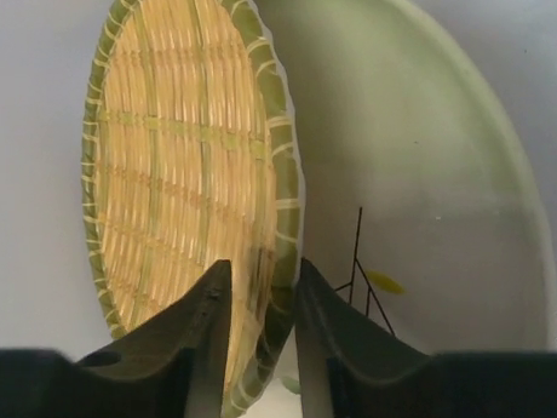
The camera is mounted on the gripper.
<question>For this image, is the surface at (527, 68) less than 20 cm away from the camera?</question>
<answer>Yes</answer>
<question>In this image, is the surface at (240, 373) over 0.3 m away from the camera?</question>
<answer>No</answer>
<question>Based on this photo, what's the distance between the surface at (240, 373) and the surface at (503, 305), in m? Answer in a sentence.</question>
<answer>The distance separating the surface at (240, 373) and the surface at (503, 305) is roughly 0.077 m.</answer>
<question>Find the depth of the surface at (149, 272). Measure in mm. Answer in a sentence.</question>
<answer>Relative to the camera, the surface at (149, 272) sits at a depth of 221 mm.</answer>
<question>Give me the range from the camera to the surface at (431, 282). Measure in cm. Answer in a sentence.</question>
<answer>The distance between the lens and the surface at (431, 282) is 13.0 cm.</answer>
